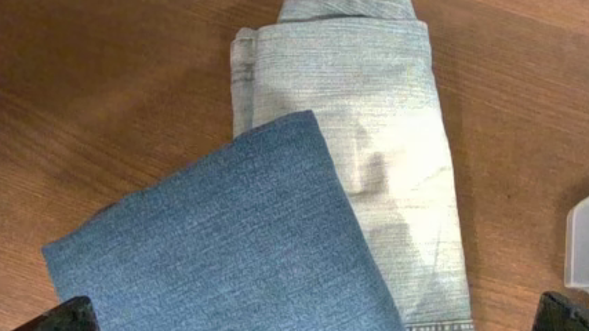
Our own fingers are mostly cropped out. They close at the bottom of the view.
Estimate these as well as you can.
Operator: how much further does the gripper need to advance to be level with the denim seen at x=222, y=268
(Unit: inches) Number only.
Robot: 4.4
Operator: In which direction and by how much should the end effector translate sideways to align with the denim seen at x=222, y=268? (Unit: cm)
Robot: 4.9 left
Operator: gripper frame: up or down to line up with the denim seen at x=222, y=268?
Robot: down
